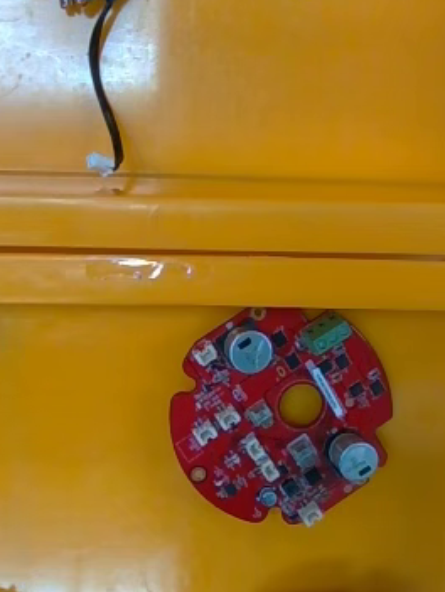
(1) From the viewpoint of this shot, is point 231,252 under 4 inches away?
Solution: no
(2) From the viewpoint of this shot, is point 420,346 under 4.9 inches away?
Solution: no
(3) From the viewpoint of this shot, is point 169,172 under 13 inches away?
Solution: yes
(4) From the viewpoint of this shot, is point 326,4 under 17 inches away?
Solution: yes
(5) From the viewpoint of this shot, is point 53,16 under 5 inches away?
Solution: no
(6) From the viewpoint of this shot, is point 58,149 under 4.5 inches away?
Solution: no
